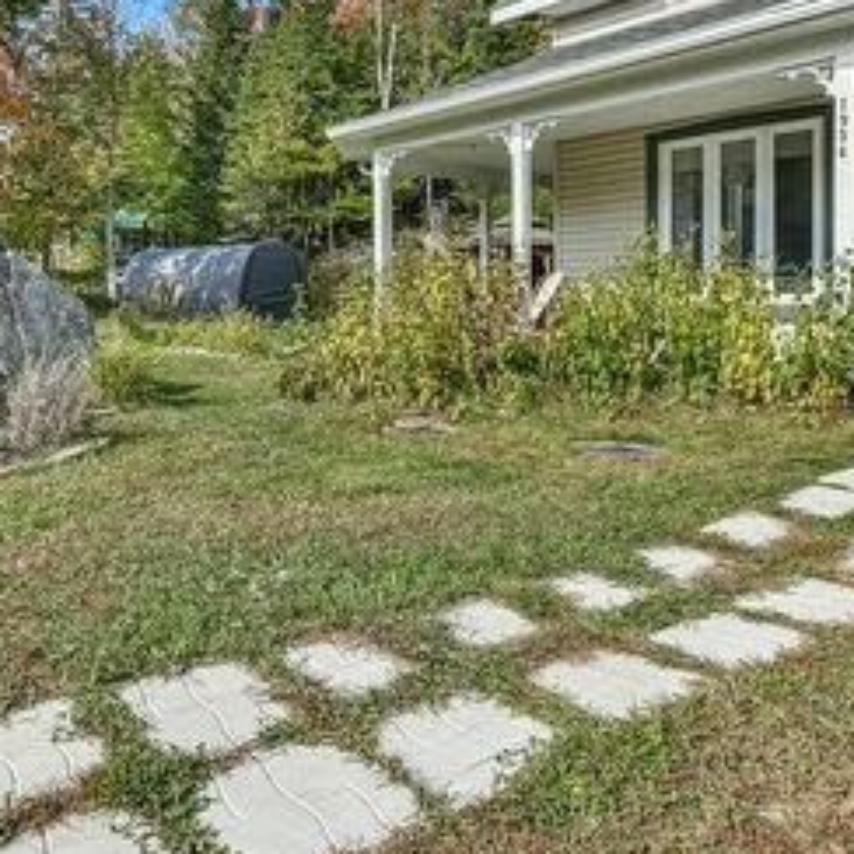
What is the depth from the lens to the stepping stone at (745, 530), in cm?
396.2
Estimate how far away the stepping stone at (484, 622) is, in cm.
299.0
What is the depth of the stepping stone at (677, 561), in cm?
358.4
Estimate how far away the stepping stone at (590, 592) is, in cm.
325.0
